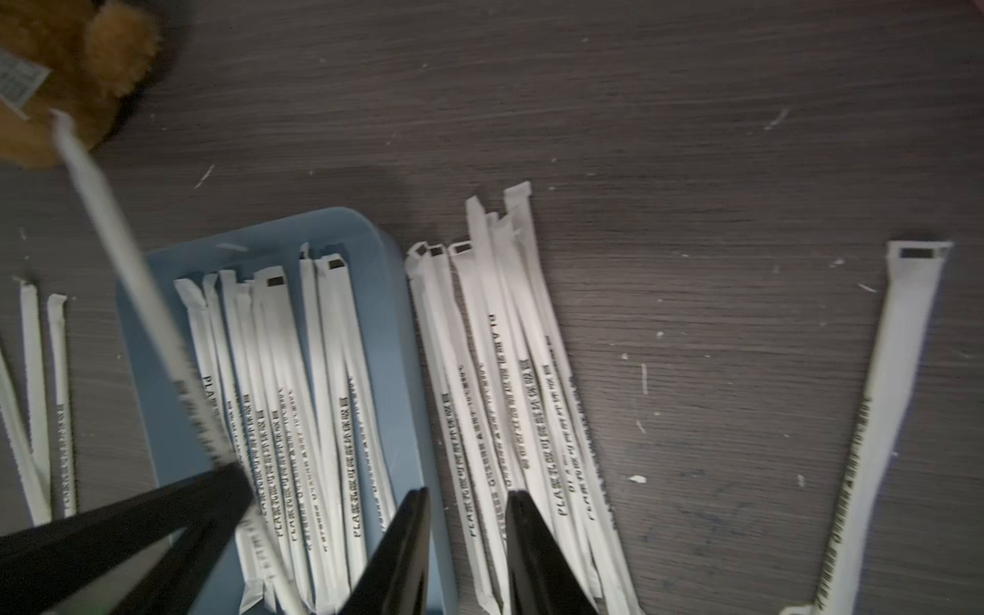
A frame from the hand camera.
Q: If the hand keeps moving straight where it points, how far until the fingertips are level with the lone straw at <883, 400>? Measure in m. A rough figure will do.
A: 0.07
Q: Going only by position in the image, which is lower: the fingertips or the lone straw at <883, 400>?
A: the fingertips
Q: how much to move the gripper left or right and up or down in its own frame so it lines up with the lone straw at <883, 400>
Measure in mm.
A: right: 196 / down: 24
